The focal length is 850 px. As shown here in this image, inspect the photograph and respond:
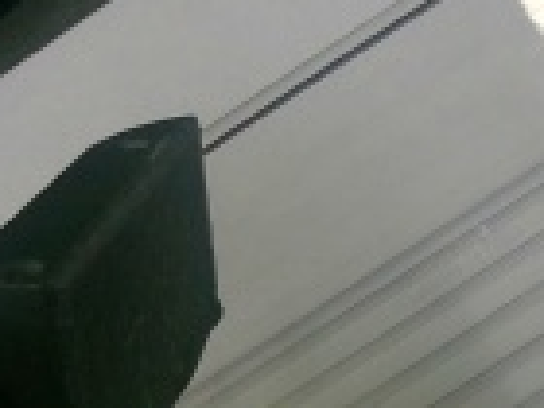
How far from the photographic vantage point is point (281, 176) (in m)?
0.227

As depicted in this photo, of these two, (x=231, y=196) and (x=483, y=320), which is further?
(x=231, y=196)

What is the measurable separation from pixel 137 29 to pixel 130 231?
7.78 inches

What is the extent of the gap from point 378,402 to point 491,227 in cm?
4.8

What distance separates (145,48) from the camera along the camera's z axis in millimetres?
267

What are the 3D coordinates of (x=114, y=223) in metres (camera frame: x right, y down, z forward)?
(-0.014, 0.002, 0.083)

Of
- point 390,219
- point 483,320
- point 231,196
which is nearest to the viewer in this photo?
point 483,320

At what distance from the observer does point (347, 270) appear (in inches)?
8.17

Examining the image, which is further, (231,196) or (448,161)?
(231,196)

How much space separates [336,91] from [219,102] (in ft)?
0.117

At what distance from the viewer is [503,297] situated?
0.610ft

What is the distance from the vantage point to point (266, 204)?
226mm

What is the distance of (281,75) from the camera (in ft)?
0.786

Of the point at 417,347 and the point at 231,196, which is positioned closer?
the point at 417,347

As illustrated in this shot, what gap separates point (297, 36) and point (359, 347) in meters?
0.093

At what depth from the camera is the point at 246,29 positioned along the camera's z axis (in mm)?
252

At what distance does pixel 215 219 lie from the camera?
232 millimetres

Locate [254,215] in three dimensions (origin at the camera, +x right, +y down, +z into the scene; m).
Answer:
(-0.003, 0.003, 0.226)

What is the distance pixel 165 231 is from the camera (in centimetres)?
9.2

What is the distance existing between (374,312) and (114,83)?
11.5cm

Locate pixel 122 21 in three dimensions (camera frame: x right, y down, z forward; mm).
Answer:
(-44, -57, 276)

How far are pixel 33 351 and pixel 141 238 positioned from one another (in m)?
0.016

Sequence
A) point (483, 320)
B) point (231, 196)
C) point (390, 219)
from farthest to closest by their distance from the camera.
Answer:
point (231, 196), point (390, 219), point (483, 320)
